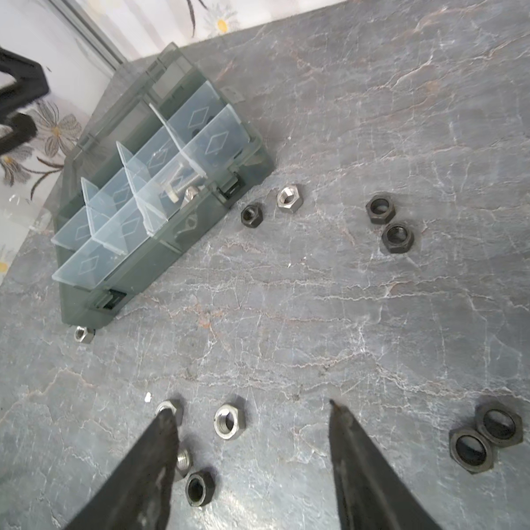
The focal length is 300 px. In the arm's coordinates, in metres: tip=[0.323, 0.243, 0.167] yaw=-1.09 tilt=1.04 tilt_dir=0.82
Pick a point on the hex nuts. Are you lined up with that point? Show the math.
Hex nuts: at (229, 421)
Where the gripper would land if lowered straight down: (356, 423)
Error right in the image ~ -0.106 m
Error up in the image ~ 0.002 m
Image right, in the arm's axes = (cos(yaw), sin(yaw)) = (cos(-1.09), sin(-1.09)) = (0.462, -0.887)
Image up, in the arm's axes = (-sin(yaw), cos(yaw)) = (0.887, 0.462)
Move = error right * image right + error up * image up = -0.106 * (0.462, -0.887) + 0.002 * (0.887, 0.462) = (-0.047, 0.095) m
Goal = tip + move = (0.323, 0.243) + (-0.047, 0.095) = (0.276, 0.338) m
Length of the move = sqrt((-0.047)**2 + 0.095**2) = 0.106 m
Lined up (within 0.02 m)? 0.106 >= 0.02, so no
